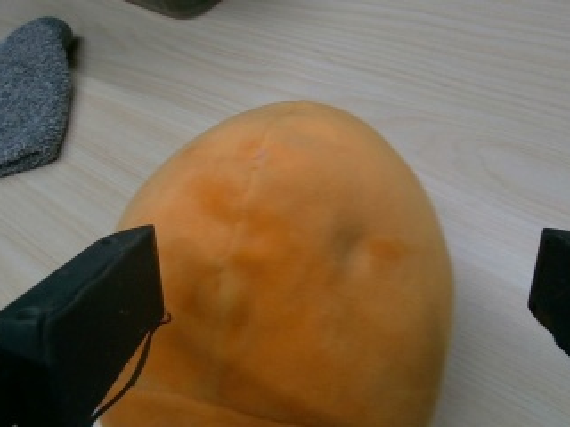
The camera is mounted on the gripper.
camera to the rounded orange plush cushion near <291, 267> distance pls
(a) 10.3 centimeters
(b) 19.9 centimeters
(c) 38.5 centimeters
(a) 10.3 centimeters
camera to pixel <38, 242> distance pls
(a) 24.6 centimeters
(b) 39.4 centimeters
(a) 24.6 centimeters
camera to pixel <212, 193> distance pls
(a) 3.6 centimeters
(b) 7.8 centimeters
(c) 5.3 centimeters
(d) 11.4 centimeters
(d) 11.4 centimeters
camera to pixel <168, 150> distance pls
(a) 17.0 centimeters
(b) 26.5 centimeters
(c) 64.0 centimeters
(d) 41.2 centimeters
(b) 26.5 centimeters
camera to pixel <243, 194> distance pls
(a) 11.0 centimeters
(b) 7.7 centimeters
(a) 11.0 centimeters
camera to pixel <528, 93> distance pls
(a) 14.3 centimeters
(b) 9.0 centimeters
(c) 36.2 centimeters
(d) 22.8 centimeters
(d) 22.8 centimeters
